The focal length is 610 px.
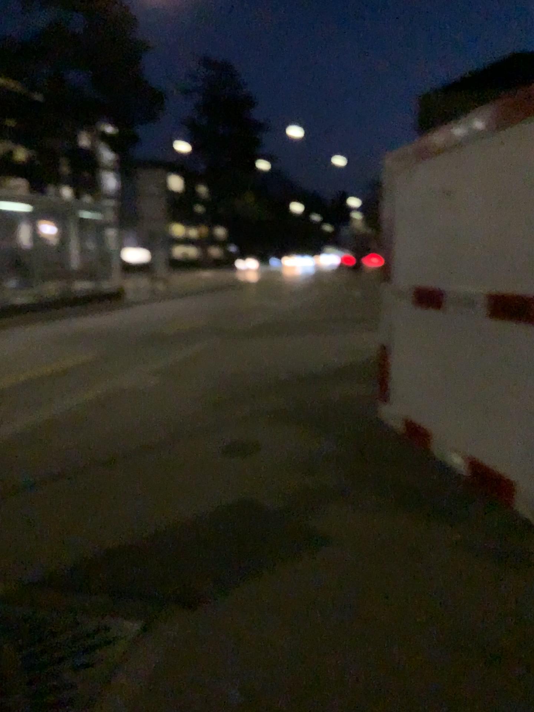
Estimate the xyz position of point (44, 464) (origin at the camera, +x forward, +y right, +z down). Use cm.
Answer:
(402, -147, 77)

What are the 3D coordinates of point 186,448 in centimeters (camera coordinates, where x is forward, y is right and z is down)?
(430, -56, 71)

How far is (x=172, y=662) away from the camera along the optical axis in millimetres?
2051

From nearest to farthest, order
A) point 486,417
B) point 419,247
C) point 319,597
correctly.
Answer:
point 319,597, point 486,417, point 419,247

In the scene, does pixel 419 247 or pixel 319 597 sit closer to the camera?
pixel 319 597

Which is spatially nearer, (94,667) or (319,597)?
(94,667)

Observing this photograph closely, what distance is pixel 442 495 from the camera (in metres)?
3.39

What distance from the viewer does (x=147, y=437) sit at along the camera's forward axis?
4.57 meters

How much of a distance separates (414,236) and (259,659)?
3.13 meters

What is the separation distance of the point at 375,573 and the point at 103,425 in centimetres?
295

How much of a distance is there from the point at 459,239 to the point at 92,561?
273cm

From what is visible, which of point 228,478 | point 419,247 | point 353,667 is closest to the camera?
point 353,667

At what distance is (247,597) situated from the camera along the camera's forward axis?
242cm

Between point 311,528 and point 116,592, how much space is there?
1.01 m

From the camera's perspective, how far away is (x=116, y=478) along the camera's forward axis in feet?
12.2

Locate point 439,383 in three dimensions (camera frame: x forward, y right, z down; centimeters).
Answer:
(404, 116, 24)

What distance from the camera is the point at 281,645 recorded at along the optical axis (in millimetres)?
2115

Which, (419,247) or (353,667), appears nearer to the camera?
(353,667)

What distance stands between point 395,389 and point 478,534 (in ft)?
6.60

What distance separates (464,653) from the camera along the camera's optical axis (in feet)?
6.71

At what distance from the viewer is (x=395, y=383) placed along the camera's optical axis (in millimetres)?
4832

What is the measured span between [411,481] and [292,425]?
144 cm

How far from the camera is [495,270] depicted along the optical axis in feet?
11.0
